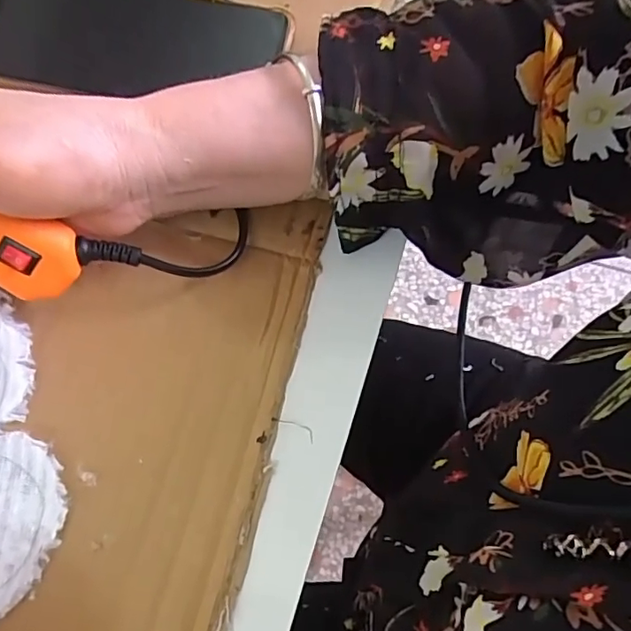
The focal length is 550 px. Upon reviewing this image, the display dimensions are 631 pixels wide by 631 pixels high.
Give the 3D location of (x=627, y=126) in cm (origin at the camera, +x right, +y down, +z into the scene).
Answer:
(12.0, -7.2, 22.5)

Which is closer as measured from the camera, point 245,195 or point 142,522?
point 142,522

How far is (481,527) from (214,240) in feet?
0.63

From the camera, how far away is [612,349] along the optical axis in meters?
0.21

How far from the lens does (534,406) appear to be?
25.6cm

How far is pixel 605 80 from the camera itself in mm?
228

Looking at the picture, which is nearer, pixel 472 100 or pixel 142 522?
pixel 142 522

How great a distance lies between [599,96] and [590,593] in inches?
7.28

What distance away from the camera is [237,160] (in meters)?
0.23

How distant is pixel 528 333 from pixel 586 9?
14.06 inches

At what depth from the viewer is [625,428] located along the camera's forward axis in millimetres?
204

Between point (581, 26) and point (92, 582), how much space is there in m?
0.30

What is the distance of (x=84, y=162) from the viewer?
202mm

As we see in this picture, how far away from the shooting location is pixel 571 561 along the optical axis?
199 millimetres

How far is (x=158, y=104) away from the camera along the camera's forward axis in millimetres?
222

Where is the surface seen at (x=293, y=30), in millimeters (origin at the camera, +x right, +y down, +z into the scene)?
(-13, -154, 310)

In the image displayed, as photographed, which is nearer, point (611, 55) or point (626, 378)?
point (626, 378)

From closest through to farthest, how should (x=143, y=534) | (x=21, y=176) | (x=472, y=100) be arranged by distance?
1. (x=21, y=176)
2. (x=143, y=534)
3. (x=472, y=100)

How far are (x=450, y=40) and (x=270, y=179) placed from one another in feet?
0.30

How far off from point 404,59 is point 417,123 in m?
0.03

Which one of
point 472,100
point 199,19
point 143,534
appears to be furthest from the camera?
point 199,19

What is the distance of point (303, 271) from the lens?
10.58 inches

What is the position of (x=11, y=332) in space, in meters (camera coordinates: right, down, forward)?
(-0.137, 0.008, 0.238)
